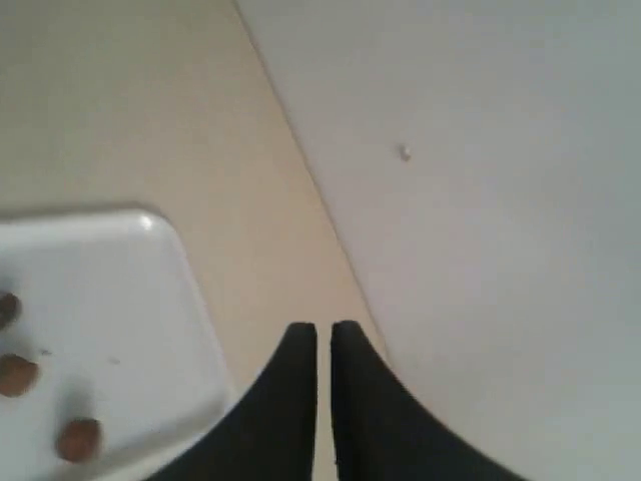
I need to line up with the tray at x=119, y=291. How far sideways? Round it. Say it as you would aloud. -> Fifteen centimetres to the left.
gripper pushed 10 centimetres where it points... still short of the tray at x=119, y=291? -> Yes.
